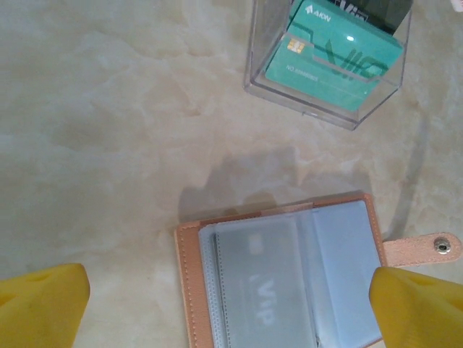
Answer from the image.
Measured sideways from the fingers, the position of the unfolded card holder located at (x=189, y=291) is 2.2 centimetres left.
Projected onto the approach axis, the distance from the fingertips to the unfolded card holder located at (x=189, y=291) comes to 4.6 centimetres.
